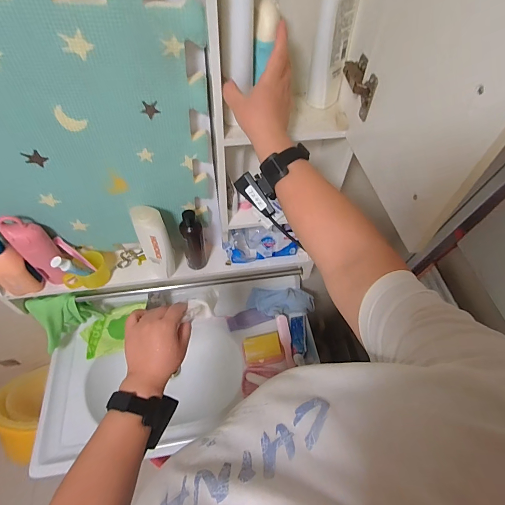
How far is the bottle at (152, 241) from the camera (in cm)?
73.2
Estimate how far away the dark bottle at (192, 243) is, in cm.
77.3
